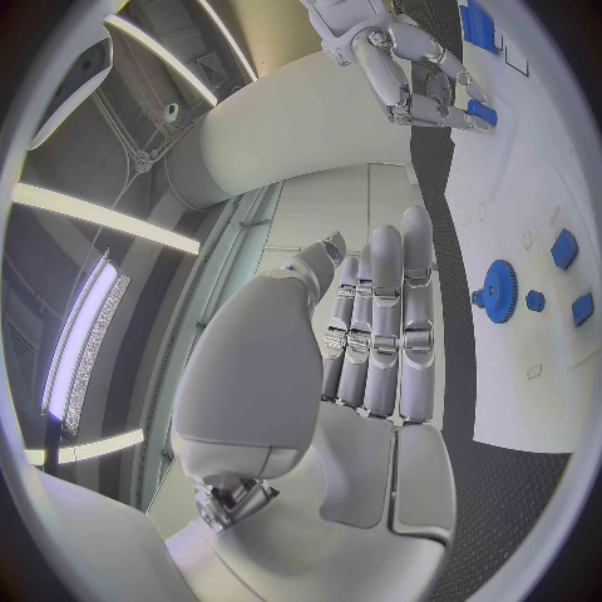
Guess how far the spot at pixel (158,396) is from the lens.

136.7 cm.

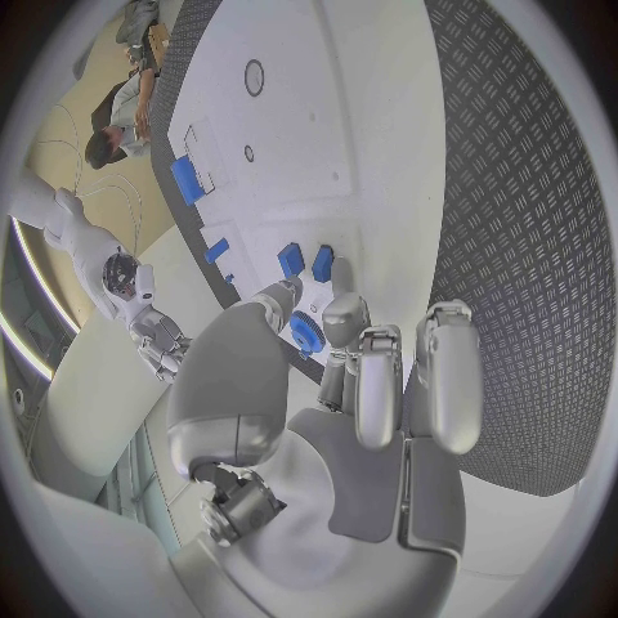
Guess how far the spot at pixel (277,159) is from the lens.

11.0 cm.

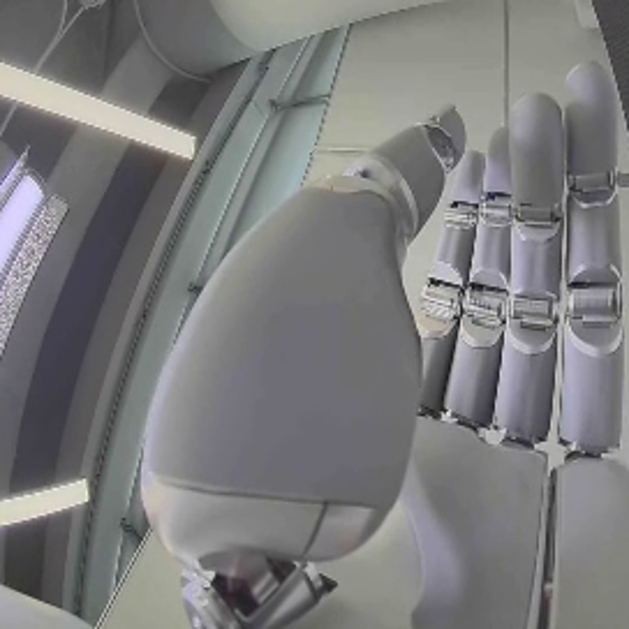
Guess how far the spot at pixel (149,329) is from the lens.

185.0 cm.

